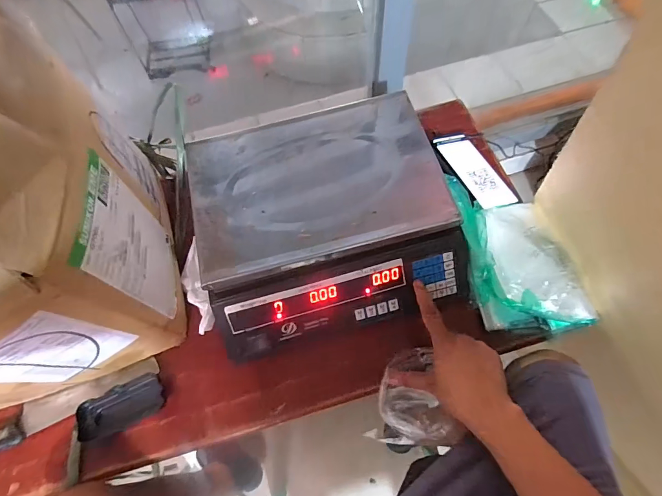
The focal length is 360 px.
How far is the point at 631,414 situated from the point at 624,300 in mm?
183

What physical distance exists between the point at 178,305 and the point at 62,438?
22.3 cm

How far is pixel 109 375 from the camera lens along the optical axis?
0.505 m

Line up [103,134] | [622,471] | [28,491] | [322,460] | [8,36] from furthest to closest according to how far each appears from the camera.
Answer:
[322,460]
[622,471]
[28,491]
[103,134]
[8,36]

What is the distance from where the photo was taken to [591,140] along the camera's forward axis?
0.411 m

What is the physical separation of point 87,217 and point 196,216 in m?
0.143

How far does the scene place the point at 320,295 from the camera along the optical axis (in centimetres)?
48.2

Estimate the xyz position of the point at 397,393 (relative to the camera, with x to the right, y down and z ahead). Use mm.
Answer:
(85, 187, 465)

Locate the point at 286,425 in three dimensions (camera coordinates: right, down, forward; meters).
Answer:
(-0.105, 0.421, 0.863)

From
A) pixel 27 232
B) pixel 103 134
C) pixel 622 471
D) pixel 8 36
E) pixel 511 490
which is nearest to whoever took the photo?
pixel 27 232

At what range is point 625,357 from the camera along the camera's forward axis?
472 mm

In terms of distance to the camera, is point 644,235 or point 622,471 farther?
point 622,471

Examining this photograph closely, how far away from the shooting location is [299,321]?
49.0 centimetres

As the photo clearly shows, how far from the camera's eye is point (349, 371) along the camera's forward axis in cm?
48.1

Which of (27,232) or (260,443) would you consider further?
(260,443)

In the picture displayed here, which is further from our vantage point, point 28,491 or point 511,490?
point 28,491

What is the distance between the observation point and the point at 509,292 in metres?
0.520

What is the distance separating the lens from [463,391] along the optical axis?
0.412 meters

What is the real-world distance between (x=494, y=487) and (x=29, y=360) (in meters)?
0.482

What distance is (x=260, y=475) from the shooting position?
2.638ft

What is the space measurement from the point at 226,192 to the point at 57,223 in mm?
224

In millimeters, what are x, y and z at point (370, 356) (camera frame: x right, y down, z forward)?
(53, 146, 490)

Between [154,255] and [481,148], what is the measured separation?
22.54 inches
